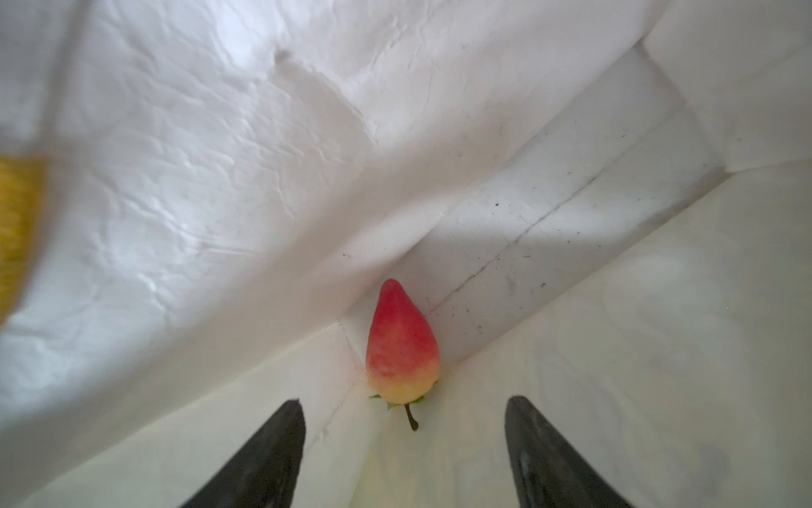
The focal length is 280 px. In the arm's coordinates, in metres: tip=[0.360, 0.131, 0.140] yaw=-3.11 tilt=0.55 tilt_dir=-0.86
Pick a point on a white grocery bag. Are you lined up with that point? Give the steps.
White grocery bag: at (551, 159)
Spot straight below the gripper: (463, 314)
Error right in the image ≈ 0.057 m
Error up in the image ≈ 0.103 m
Image right, in the arm's axes = (cos(yaw), sin(yaw)) = (cos(-3.11), sin(-3.11)) = (-1.000, -0.032)
Image up, in the arm's axes = (-sin(yaw), cos(yaw)) = (0.032, -1.000)
Move = error right × image right + error up × image up = 0.057 × (-1.000, -0.032) + 0.103 × (0.032, -1.000) = (-0.054, -0.105) m
Target = tip + move = (0.360, 0.131) + (-0.054, -0.105) = (0.306, 0.026) m
Distance to move = √((-0.054)² + (-0.105)²) = 0.118 m
Lined up (within 0.02 m)? 0.118 ≥ 0.02, so no
